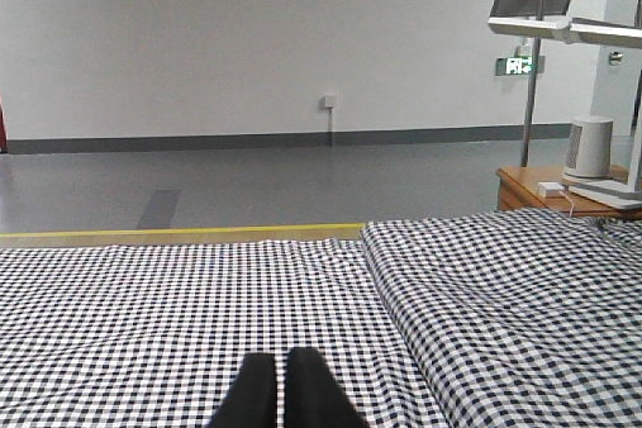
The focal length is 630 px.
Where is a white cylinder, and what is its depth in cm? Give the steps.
Position in the image: (591, 131)
Endpoints: (586, 177), (590, 115)
Size in pixels = sqrt((590 - 586)**2 + (177 - 115)**2) = 62 px
Physical size ~ 17.8 cm
Distance = focal length * physical size / size in pixels = 630 * 17.8 / 62 = 180.9 cm
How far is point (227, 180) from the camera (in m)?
3.72
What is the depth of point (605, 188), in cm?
173.9
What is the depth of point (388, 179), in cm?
366.9
